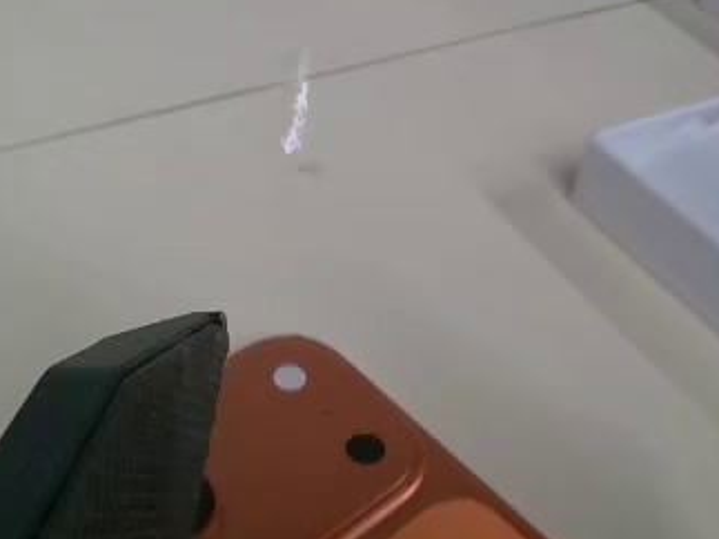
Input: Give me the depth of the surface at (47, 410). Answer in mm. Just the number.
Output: 73
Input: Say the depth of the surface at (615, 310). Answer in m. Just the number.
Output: 0.201
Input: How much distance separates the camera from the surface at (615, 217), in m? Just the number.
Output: 0.219
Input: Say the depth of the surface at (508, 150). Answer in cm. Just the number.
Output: 24.5
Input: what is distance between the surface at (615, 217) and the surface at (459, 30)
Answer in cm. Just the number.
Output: 10.8
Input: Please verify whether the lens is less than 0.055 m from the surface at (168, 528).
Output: no
